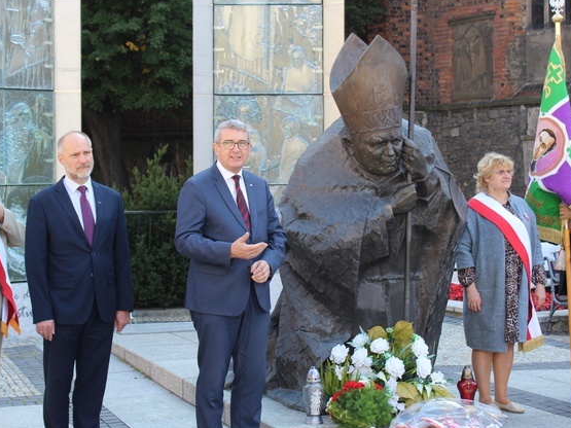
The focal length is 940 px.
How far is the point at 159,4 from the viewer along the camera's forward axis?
20.1m

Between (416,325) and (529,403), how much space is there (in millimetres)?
1490

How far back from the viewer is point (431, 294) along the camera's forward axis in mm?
6360

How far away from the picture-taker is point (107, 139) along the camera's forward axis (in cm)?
2347

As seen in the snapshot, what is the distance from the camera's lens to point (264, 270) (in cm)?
493

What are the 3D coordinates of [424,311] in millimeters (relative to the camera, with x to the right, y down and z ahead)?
(932, 653, 6352)

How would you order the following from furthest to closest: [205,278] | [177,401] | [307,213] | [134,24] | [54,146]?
1. [134,24]
2. [54,146]
3. [177,401]
4. [307,213]
5. [205,278]

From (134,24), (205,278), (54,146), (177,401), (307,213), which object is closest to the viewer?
(205,278)

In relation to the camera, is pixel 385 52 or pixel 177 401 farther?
pixel 177 401

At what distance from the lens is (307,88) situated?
1259cm

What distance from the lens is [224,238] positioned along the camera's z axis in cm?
497

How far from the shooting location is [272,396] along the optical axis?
625cm

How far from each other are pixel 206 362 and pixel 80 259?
0.90 m

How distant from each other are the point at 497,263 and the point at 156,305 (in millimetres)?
6866

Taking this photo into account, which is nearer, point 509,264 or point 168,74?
point 509,264

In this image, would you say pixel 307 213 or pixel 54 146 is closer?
pixel 307 213

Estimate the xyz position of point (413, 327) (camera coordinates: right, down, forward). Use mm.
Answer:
(835, 745, 6196)

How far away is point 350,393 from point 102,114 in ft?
60.3

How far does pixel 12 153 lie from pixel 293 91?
12.3ft

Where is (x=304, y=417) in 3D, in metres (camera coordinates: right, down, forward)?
(0.11, 1.25, 5.81)

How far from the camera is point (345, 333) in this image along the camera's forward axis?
6132 mm

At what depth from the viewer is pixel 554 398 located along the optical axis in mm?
7428

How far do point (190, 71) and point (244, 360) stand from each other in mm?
16887
